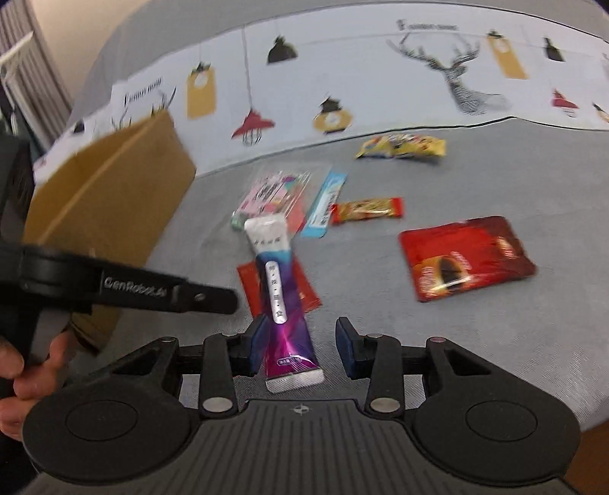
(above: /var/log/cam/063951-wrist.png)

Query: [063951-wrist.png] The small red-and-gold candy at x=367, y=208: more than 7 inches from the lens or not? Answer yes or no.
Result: yes
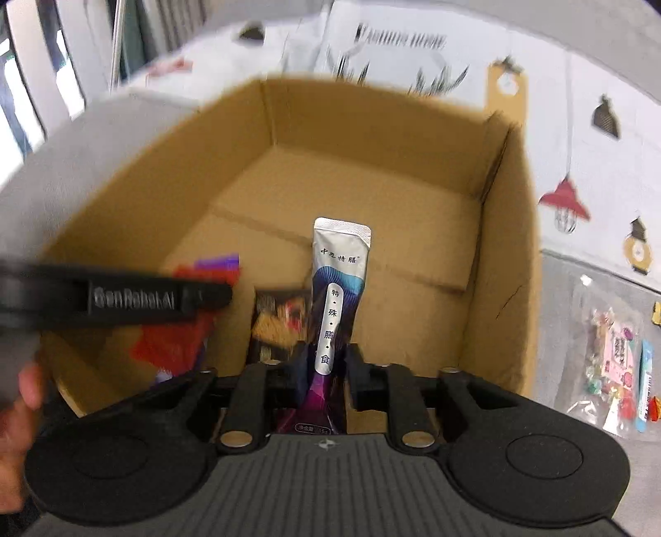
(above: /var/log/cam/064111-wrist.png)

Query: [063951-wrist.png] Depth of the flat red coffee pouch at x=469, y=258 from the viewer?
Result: 8.2 inches
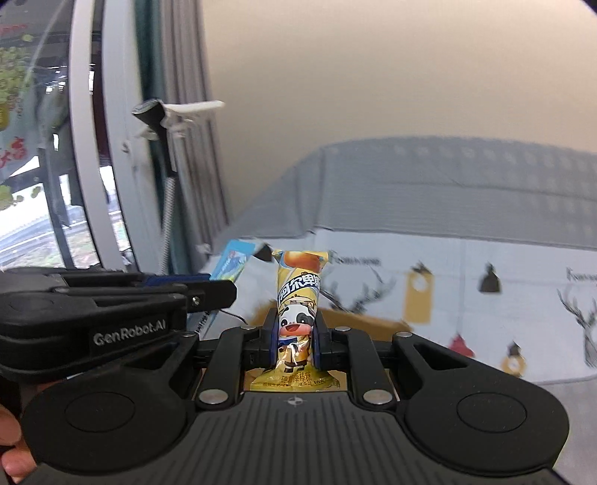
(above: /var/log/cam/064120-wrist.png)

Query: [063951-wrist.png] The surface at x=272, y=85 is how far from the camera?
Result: 17.0 inches
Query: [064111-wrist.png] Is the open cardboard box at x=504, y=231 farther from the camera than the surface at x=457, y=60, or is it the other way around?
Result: the surface at x=457, y=60
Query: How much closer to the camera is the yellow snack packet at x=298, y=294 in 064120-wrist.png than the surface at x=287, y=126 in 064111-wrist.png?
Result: 7.6 inches
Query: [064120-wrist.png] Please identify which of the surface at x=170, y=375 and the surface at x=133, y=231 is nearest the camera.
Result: the surface at x=170, y=375
